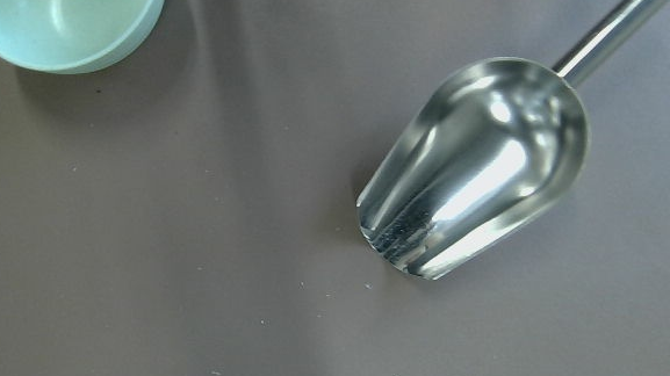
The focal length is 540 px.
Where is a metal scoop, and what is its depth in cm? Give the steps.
Position in the image: (492, 151)
Edges: (481, 62), (582, 163)
Apparent span = √((582 - 481)² + (163 - 62)²) = 143 px
Actual span ≈ 8.3 cm
Distance = focal length × actual span / apparent span = 540 × 8.3 / 143 = 31.3 cm
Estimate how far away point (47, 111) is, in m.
0.388
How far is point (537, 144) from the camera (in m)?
0.325
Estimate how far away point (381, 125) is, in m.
0.362
